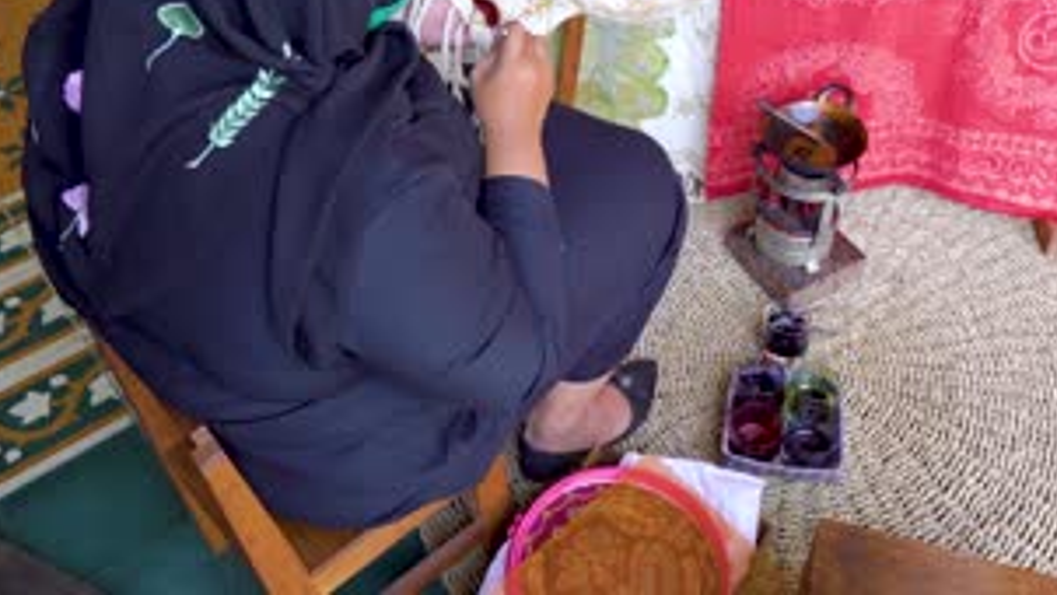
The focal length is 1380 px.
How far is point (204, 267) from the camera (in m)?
1.367
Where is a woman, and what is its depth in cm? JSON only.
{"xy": [327, 162], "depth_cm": 135.3}
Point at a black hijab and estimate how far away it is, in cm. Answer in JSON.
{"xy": [229, 50], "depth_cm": 136.6}
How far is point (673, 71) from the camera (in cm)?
223.8
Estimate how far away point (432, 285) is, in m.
1.384
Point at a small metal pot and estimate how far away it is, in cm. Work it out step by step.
Position in the image: (817, 131)
Endpoints: (761, 134), (866, 127)
Apparent size = √((866 − 761)² + (134 − 127)²) = 105 px
Physical size ≈ 16.7 cm
Depth = focal length × physical size ÷ apparent size = 1380 × 16.7 ÷ 105 = 219.5 cm
